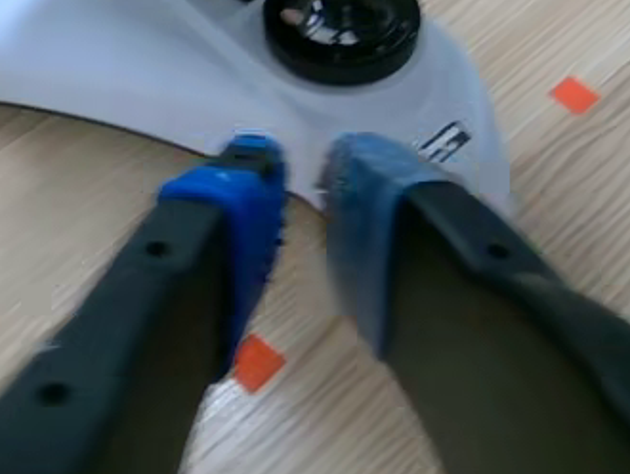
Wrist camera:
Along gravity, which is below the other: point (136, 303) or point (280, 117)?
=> Point (280, 117).
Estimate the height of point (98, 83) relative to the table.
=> About 1.8 in.
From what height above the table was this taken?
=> About 11.7 in.
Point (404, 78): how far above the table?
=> About 2.8 in.
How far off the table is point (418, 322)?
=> About 7.9 in.
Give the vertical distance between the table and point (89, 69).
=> About 1.9 in.
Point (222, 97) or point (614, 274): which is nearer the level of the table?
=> Point (614, 274).
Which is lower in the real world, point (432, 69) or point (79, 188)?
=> Point (79, 188).
